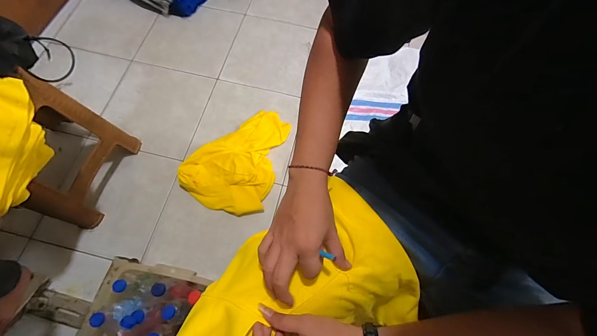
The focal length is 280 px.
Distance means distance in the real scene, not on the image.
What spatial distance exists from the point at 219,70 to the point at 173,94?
0.21 metres

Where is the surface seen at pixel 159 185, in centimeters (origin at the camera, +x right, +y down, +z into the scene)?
(-50.0, 6.4, 102.2)

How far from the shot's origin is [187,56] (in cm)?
121.0

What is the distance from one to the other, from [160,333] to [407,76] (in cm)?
118.8

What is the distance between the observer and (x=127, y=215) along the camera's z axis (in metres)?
0.99

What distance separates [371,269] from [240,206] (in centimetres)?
66.0

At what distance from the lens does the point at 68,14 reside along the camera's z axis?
120.7 centimetres

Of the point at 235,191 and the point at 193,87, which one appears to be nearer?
the point at 235,191

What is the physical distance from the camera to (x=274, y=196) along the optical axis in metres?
1.02

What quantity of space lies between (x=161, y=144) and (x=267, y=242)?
2.828ft

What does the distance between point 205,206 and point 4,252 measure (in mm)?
604

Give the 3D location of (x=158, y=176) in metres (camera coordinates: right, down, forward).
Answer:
(-0.513, 0.029, 1.036)

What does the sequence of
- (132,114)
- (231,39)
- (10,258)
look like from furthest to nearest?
(231,39), (132,114), (10,258)

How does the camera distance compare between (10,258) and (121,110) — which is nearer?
(10,258)

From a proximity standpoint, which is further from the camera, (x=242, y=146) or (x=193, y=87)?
(x=193, y=87)

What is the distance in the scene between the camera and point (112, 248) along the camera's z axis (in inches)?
37.58

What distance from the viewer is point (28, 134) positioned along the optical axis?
1.923 feet

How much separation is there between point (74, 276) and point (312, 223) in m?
0.96

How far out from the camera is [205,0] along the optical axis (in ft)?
4.22

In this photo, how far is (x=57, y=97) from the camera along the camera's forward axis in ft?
2.46

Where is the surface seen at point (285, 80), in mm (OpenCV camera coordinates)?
(-54, -370, 1205)

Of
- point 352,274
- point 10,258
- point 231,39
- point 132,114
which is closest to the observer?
point 352,274

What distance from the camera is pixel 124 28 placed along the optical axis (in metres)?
1.24
